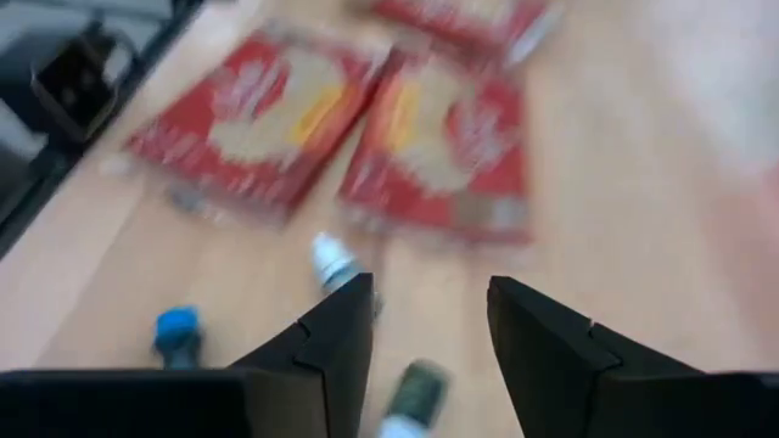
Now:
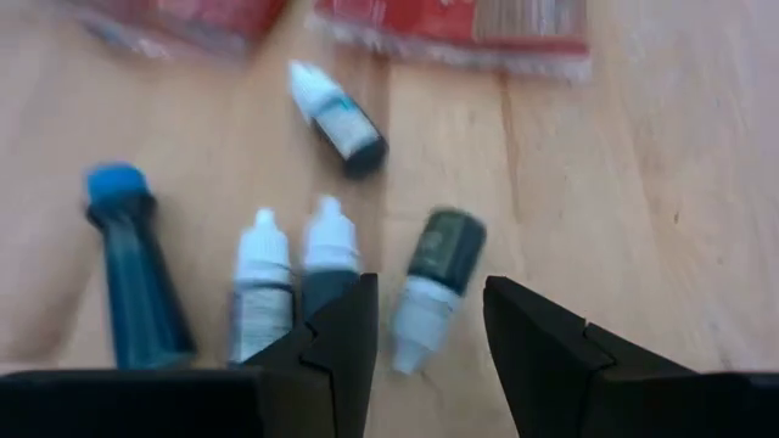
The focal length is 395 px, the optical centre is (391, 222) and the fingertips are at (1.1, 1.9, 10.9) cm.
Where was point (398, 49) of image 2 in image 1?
[395, 230]
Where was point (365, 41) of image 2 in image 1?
[372, 222]
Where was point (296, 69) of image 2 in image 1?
[319, 239]
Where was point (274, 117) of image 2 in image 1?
[298, 272]
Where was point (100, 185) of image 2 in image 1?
[169, 323]
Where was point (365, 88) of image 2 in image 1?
[370, 257]
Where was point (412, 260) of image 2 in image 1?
[394, 400]
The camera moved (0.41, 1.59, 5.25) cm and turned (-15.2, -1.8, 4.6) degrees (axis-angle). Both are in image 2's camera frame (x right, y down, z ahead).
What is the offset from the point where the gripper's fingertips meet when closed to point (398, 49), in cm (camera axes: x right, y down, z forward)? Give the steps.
Match in image 1: (395, 230)
Lens distortion: small
Corrected for the turn = (395, 230) rotated by (15.2, 1.8, -4.6) degrees = (404, 122)
Parallax in y = 122 − 49 = 73 px
Pixels from centre = 122 − 222 = -100 px
Depth = (focal length × move down − pixels from centre × move ahead) ÷ parallax = (395 × 1.59 − (-100) × 5.25) ÷ 73 = (628.05 − (-525)) ÷ 73 = 1153.05 ÷ 73 = 15.8 cm
Right of the camera = (x − centre x) × depth ÷ focal length = (398 − 391) × 15.8 ÷ 395 = 0.3 cm
Down from the camera = (y − centre y) × depth ÷ focal length = (49 − 222) × 15.8 ÷ 395 = -6.9 cm
From the fingertips = (right, down, depth) − fingertips = (0.3, -6.9, 15.8) − (1.1, 1.9, 10.9) = (-0.8, -8.8, 4.9) cm
If I closed now, would that point be between the fingertips? no
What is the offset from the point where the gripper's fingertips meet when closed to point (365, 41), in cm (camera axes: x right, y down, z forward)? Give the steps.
Match in image 1: (372, 222)
Lens distortion: small
Corrected for the turn = (372, 222) rotated by (15.2, 1.8, -4.6) degrees = (380, 116)
Parallax in y = 116 − 41 = 75 px
Pixels from centre = 116 − 222 = -106 px
Depth = (focal length × move down − pixels from centre × move ahead) ÷ parallax = (395 × 1.59 − (-106) × 5.25) ÷ 75 = (628.05 − (-556.5)) ÷ 75 = 1184.55 ÷ 75 = 15.8 cm
Right of the camera = (x − centre x) × depth ÷ focal length = (365 − 391) × 15.8 ÷ 395 = -1.0 cm
Down from the camera = (y − centre y) × depth ÷ focal length = (41 − 222) × 15.8 ÷ 395 = -7.2 cm
From the fingertips = (right, down, depth) − fingertips = (-1.0, -7.2, 15.8) − (1.1, 1.9, 10.9) = (-2.1, -9.1, 4.9) cm
If I closed now, would that point be between the fingertips? no
